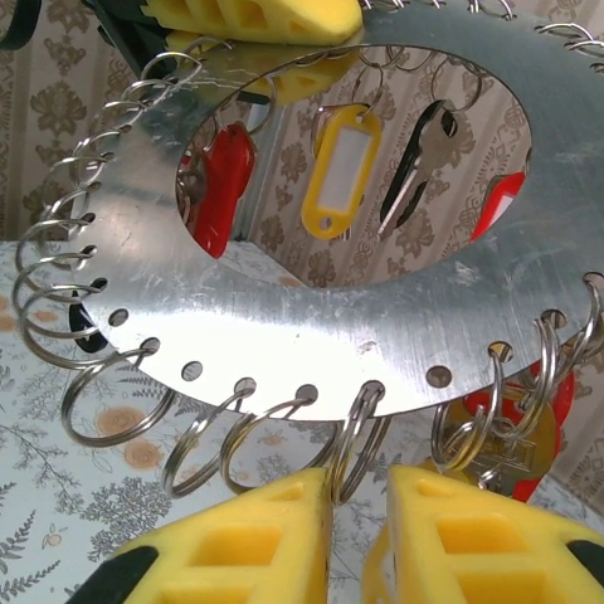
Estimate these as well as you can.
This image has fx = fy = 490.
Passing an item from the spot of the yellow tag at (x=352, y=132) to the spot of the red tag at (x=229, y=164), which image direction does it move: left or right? Left
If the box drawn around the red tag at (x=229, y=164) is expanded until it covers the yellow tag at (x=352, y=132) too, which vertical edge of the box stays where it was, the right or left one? Left
